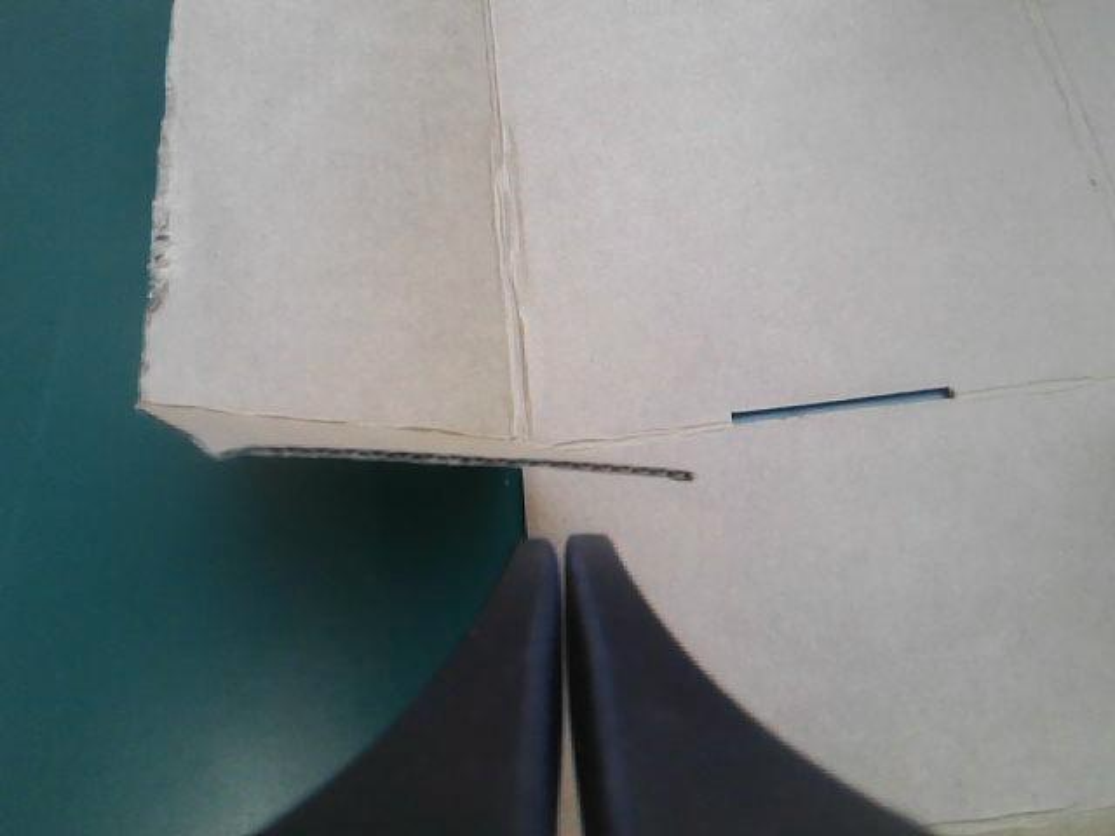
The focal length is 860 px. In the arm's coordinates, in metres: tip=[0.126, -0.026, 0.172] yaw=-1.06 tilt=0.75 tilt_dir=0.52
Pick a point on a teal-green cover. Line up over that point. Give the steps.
Teal-green cover: pixel (209, 662)
Where the gripper would land: (565, 659)
Offset right in the picture: about -0.096 m
Offset up in the picture: about 0.003 m
Picture right, in the arm's axes = (cos(yaw), sin(yaw)) = (cos(-1.06), sin(-1.06)) = (0.489, -0.872)
Picture up, in the arm's axes = (-sin(yaw), cos(yaw)) = (0.872, 0.489)
Move = offset right * picture right + offset up * picture up = -0.096 * (0.489, -0.872) + 0.003 * (0.872, 0.489) = (-0.044, 0.085) m
Target = tip + move = (0.126, -0.026) + (-0.044, 0.085) = (0.082, 0.059) m
Distance to move = sqrt((-0.044)^2 + 0.085^2) = 0.096 m
Lined up before the move (within 0.02 m)? 0.096 >= 0.02, so no
